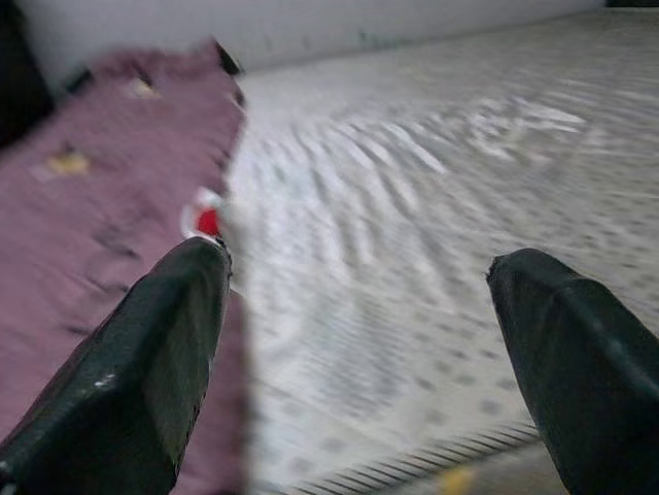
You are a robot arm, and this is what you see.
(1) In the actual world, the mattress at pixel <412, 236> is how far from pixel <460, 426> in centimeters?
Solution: 18.3
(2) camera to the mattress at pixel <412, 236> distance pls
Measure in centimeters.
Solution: 36.3
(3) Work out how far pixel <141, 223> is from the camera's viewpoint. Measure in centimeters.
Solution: 38.8
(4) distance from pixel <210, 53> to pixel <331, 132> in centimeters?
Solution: 75.5
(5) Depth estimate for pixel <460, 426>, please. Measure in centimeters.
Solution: 20.7
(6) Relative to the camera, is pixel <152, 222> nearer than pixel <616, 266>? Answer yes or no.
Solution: no
